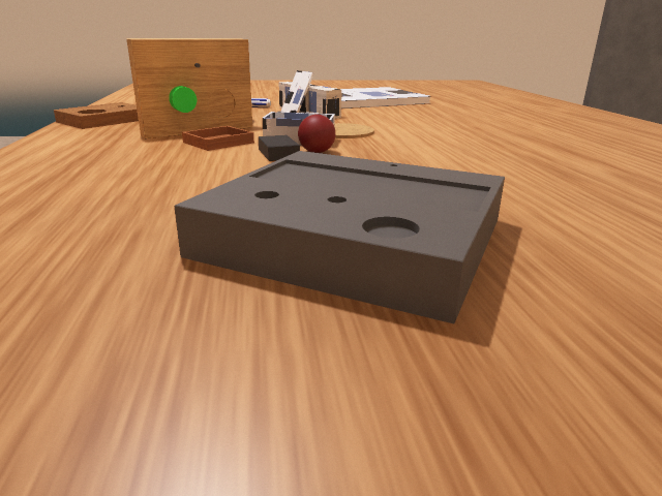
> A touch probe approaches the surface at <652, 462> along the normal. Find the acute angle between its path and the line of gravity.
0°.
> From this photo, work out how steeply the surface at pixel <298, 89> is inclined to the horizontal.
62°.
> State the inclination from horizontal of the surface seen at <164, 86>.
89°.
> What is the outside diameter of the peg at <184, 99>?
3 centimetres.
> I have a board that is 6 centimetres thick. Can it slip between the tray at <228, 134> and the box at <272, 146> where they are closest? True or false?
False.
